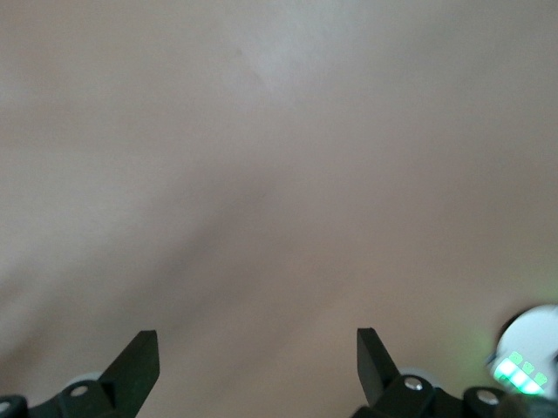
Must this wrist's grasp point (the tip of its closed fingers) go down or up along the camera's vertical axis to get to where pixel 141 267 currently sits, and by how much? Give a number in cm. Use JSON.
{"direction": "down", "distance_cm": 3.3}

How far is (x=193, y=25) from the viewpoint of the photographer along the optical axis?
1.519 feet

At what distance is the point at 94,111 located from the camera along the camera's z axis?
18.92 inches

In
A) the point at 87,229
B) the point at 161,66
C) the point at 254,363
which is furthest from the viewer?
the point at 254,363

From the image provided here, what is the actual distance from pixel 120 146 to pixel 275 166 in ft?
0.760

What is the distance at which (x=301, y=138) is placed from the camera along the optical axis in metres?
0.512

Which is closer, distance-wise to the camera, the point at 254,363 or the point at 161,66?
the point at 161,66

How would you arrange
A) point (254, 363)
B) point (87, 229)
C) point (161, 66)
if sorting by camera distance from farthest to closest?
point (254, 363), point (87, 229), point (161, 66)

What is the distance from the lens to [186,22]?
46.1 cm

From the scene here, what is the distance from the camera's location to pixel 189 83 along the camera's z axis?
48.1 cm

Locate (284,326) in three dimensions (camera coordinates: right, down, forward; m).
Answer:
(0.006, 0.202, 0.586)

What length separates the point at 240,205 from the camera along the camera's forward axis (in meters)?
0.530

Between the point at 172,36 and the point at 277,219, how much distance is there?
304 mm

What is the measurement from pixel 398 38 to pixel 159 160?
15.52 inches

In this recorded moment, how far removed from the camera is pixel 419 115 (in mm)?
516

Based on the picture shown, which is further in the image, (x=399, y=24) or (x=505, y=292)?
(x=505, y=292)

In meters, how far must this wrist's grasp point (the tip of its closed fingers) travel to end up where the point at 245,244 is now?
0.385

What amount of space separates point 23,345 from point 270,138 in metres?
0.528

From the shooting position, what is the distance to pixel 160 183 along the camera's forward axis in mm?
513

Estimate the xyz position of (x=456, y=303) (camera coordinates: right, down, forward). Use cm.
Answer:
(31.3, 16.7, 59.9)

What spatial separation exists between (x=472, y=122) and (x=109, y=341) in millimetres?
693

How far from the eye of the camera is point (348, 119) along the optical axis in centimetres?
51.0

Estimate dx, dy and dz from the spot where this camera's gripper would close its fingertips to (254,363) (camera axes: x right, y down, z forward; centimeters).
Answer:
(-3.7, 21.4, 43.5)

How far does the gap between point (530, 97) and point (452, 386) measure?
0.533 metres

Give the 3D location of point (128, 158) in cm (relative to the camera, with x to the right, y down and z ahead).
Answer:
(-22.7, -7.7, 50.1)

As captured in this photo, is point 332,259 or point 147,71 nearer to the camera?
point 147,71

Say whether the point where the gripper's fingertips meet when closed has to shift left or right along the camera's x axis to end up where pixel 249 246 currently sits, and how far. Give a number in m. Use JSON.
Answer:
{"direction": "left", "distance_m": 0.040}
